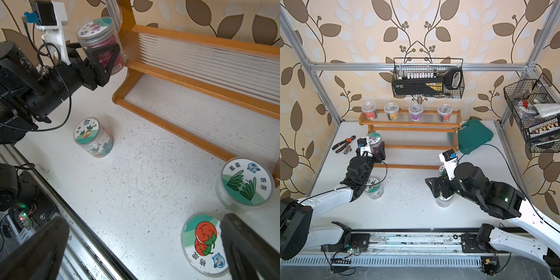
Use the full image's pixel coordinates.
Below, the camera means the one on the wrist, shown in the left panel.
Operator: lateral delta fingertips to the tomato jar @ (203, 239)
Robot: Close to 9.9 cm right.
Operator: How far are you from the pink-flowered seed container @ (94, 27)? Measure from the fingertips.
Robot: My estimate: 37.3 cm.
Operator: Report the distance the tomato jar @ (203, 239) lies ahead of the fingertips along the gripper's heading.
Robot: Roughly 9.7 cm ahead of the tips.
